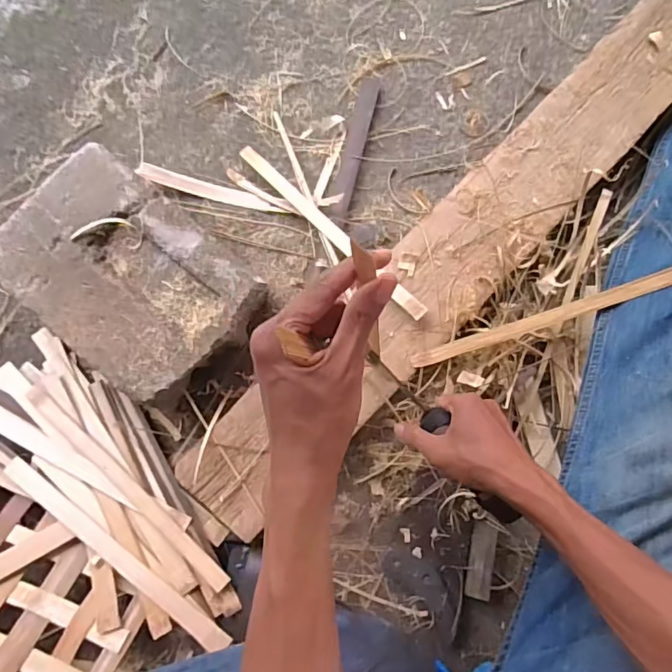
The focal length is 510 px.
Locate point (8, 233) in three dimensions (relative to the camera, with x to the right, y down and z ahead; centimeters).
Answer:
(-37.0, -11.3, 66.3)

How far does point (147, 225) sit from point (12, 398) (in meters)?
0.28

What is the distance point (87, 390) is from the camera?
695 mm

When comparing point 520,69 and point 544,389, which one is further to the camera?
point 520,69

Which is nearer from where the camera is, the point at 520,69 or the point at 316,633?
the point at 316,633

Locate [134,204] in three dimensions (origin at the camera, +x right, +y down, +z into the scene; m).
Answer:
(-0.226, -0.149, 0.648)

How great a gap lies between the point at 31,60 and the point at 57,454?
1.841ft

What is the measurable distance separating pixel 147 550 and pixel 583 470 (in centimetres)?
49.6

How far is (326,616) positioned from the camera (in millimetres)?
296

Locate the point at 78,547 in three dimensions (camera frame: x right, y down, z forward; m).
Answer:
(-0.302, 0.259, 0.646)

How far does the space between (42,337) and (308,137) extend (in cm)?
44.2

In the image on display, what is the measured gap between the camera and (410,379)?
1.959 feet

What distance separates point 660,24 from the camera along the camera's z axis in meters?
0.63

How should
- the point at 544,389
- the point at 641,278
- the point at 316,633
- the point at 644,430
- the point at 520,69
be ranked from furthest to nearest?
the point at 520,69
the point at 544,389
the point at 641,278
the point at 644,430
the point at 316,633

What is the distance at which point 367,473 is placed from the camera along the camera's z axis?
62.3cm

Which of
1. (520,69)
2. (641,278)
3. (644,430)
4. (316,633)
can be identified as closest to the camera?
(316,633)

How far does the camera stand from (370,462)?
24.69 inches

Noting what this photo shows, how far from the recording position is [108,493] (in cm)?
64.1

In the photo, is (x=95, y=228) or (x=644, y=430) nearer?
(x=644, y=430)

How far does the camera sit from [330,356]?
30.4 cm

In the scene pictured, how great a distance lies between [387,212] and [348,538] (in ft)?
1.41

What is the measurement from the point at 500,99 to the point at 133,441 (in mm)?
665

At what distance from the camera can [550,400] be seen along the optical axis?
58.3 cm
